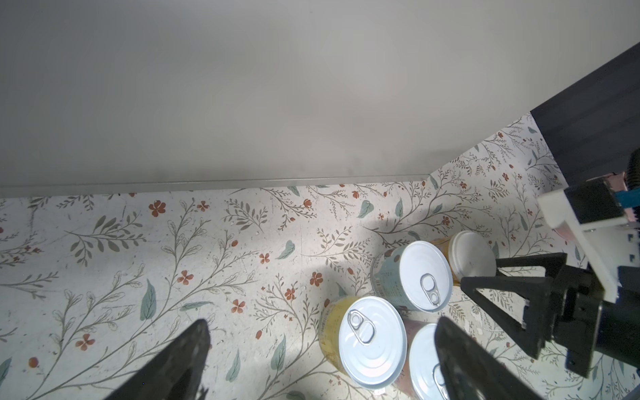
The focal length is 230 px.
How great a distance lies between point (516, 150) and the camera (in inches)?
20.22

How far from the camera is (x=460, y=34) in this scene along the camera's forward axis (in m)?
0.140

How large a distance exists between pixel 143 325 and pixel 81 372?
0.163ft

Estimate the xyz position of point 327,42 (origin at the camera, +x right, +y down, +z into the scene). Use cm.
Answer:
(0.5, -8.4, 13.0)

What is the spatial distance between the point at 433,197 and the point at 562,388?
0.327 meters

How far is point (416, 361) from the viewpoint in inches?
8.99

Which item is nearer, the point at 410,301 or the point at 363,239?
the point at 410,301

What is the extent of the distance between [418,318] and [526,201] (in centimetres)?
36.1

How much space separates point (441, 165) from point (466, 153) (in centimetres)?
16.1

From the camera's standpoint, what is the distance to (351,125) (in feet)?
0.686

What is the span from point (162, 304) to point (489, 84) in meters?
0.356

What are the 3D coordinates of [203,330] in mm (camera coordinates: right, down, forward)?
(-46, 48, 90)

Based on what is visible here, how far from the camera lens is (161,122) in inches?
6.54

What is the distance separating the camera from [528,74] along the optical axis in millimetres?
186

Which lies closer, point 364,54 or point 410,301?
point 364,54

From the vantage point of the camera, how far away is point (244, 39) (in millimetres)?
121

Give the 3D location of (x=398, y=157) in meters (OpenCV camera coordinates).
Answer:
(0.101, -0.051, 0.293)

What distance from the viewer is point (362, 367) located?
21.2cm

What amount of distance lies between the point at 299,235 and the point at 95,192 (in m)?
0.222

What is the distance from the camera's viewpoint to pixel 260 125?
0.616 ft

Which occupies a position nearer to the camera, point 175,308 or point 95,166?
point 95,166

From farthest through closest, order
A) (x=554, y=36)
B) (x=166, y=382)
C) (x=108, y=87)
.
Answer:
(x=554, y=36) > (x=108, y=87) > (x=166, y=382)

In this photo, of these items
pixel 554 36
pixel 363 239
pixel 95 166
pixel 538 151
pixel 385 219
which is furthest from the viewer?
pixel 538 151
